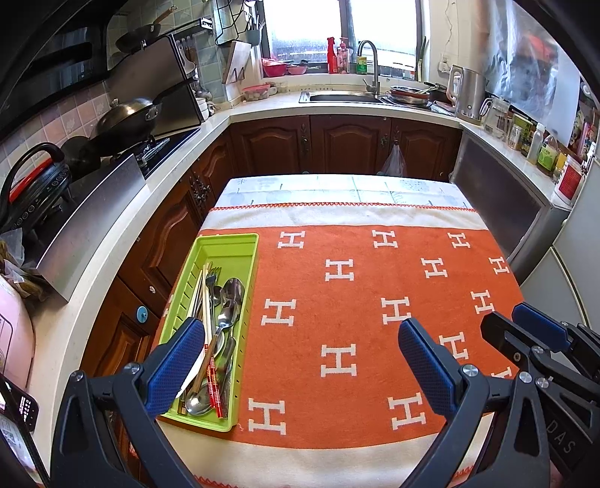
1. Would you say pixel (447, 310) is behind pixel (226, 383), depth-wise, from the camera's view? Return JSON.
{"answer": true}
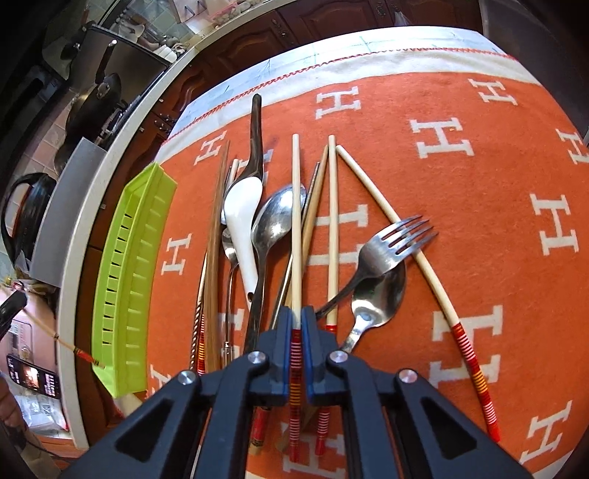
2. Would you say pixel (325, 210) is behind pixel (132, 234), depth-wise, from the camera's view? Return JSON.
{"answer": false}
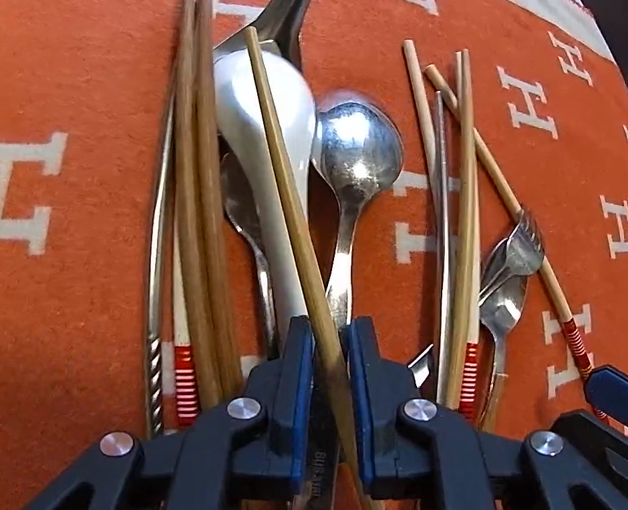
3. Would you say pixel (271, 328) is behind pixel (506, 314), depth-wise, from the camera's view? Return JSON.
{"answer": false}
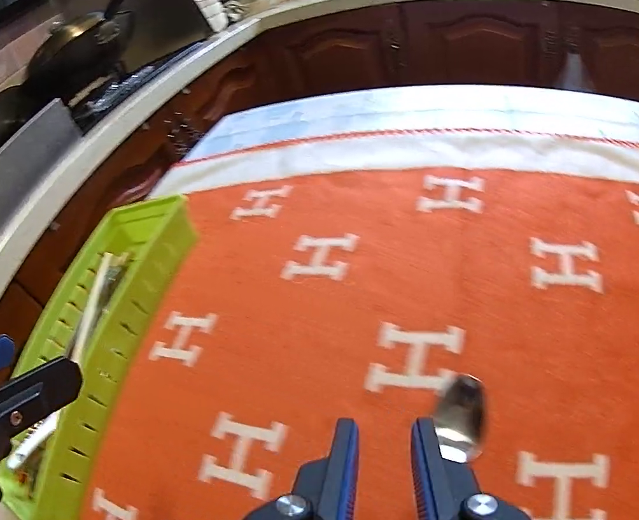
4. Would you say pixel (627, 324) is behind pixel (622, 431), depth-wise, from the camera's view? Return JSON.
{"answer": true}
